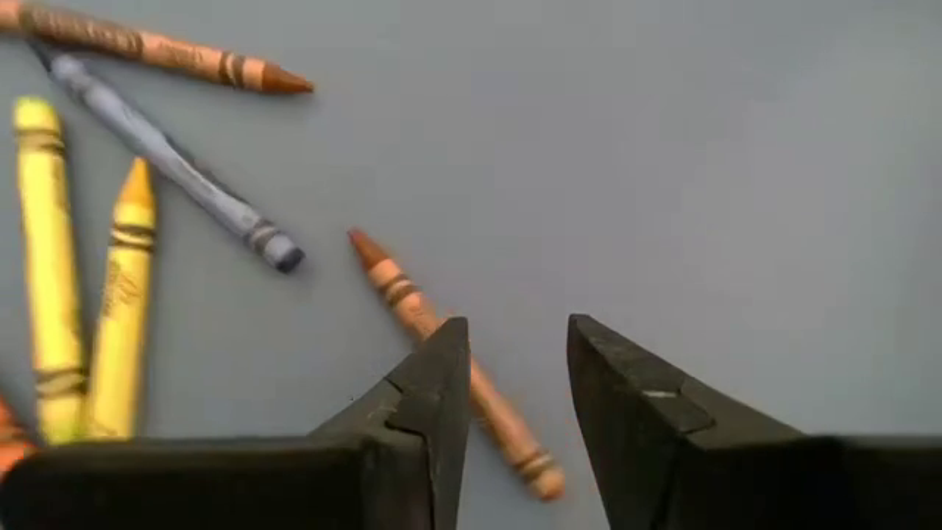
**Question:** With respect to the yellow crayon @ (122, 321), is the orange-brown crayon @ (527, 457) on the right or the left as seen in the photo?
Options: right | left
**Answer:** right

**Question:** The blue-grey crayon @ (90, 90) stays where it is. Does the orange-brown crayon @ (527, 457) need to be moved left or right to reach it?
Options: left | right
**Answer:** left

**Question:** For reaching the blue-grey crayon @ (90, 90), does the orange-brown crayon @ (527, 457) go up or down in the picture?
Options: down | up
**Answer:** up

